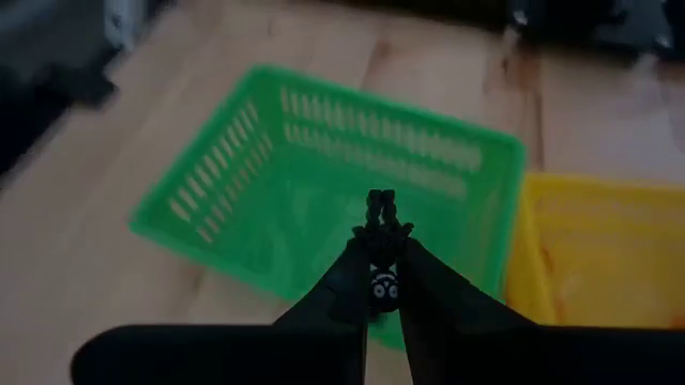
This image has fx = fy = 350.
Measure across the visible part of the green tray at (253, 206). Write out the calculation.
True size ≈ 15.1 cm
Opposite edges: (182, 154), (508, 249)
Size in the image = sqrt((508 - 182)^2 + (249 - 154)^2) = 340 px
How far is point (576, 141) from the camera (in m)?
0.246
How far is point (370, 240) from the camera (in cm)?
10.1
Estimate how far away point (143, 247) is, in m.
0.200
